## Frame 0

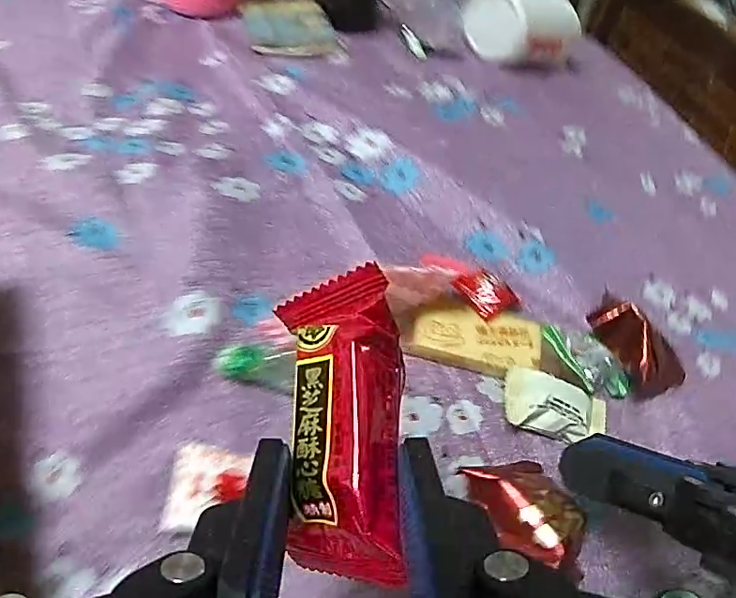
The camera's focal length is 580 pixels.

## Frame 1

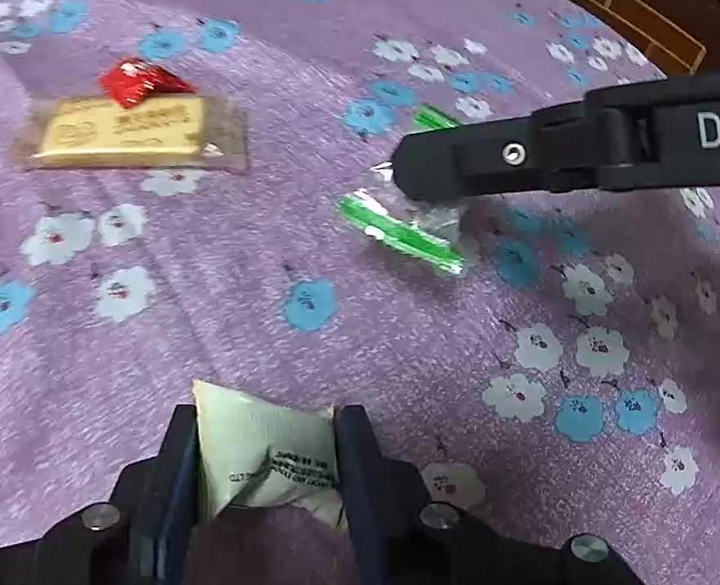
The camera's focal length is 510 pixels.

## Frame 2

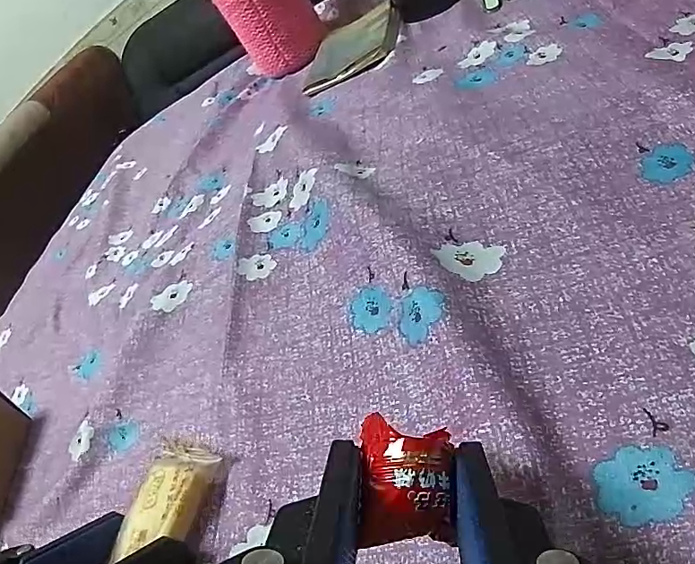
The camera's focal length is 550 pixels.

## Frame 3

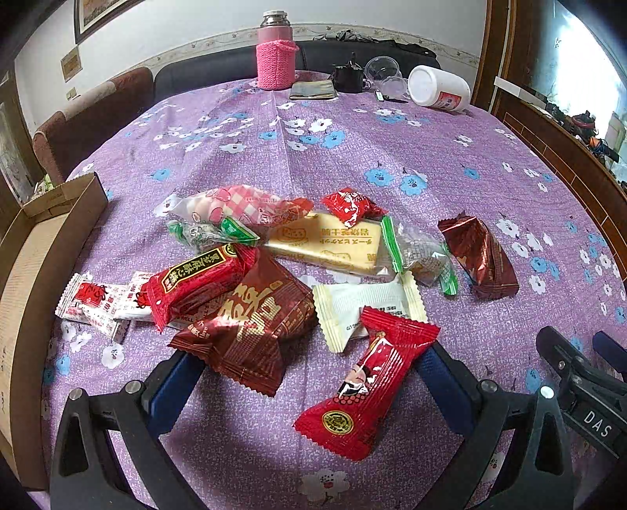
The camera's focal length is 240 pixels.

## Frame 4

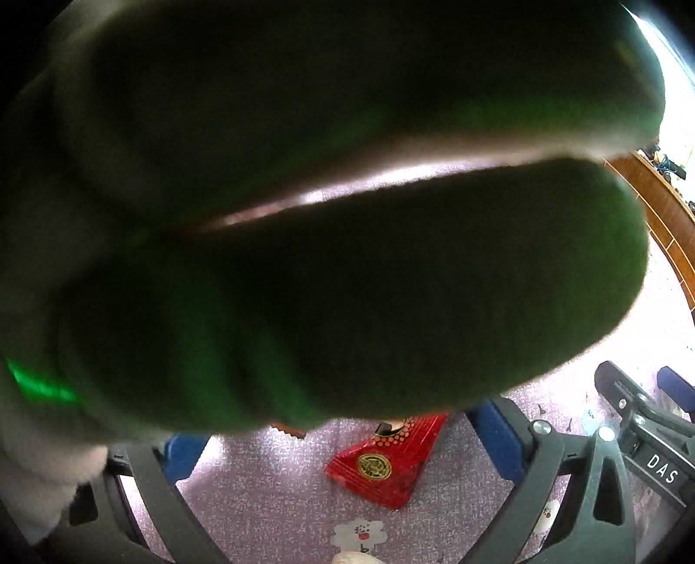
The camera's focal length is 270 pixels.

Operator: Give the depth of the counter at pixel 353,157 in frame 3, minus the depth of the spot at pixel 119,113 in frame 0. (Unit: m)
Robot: -0.150
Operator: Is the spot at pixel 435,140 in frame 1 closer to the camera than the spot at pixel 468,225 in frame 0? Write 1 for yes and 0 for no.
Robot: 1
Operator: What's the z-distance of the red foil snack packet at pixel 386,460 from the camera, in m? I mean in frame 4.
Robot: 0.084
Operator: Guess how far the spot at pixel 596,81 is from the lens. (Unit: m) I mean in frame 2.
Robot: 0.236
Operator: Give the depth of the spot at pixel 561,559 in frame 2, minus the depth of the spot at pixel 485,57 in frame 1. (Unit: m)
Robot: -0.221
